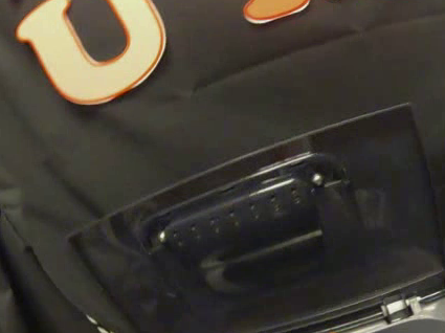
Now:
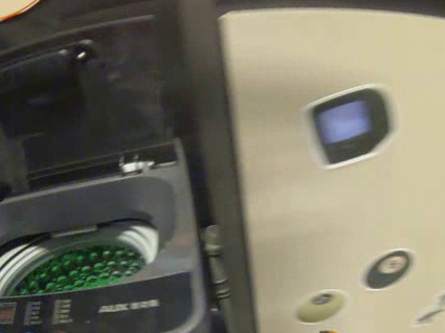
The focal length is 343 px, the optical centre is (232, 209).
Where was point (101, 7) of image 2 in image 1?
[244, 67]
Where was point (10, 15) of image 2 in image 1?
[122, 90]
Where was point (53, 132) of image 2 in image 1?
[293, 282]
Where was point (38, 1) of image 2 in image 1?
[155, 67]
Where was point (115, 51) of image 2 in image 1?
[359, 165]
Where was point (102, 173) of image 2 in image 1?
[356, 319]
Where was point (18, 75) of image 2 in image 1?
[228, 218]
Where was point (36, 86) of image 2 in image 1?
[260, 230]
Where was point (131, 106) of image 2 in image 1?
[394, 237]
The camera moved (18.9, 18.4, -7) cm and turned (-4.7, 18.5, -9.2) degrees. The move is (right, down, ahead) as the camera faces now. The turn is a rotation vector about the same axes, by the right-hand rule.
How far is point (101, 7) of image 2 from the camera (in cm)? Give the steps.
In image 1: (244, 67)
Lens distortion: too large to triangulate
Estimated depth: about 59.7 cm
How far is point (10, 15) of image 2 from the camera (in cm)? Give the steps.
In image 1: (122, 90)
Lens distortion: too large to triangulate
Estimated depth: about 56.4 cm
